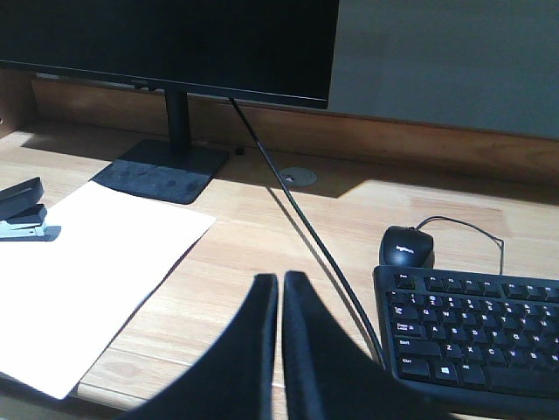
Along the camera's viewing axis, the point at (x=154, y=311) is 46.2 cm out.
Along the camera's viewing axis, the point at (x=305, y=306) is 9.8 cm out.
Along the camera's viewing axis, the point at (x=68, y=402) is 38.2 cm out.
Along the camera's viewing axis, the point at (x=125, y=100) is 83.4 cm out.
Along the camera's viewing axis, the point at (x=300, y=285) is 11.1 cm out.
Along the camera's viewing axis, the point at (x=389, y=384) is 7.1 cm out.
